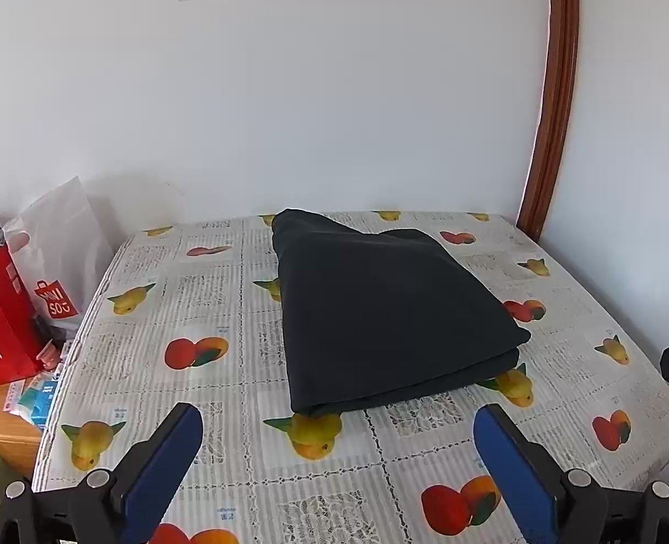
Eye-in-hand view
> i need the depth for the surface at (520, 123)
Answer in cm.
The surface at (520, 123) is at a depth of 69.3 centimeters.
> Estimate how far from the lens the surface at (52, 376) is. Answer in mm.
The surface at (52, 376) is at a depth of 501 millimeters.
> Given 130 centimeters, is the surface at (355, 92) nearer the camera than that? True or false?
True.
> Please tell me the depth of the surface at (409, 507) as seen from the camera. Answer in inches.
The z-distance from the camera to the surface at (409, 507) is 9.3 inches.
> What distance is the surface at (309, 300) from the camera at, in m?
From the lens, the surface at (309, 300) is about 0.373 meters away.
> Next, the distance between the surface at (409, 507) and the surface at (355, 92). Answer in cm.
In the real scene, the surface at (409, 507) and the surface at (355, 92) are separated by 67.0 centimeters, point to point.
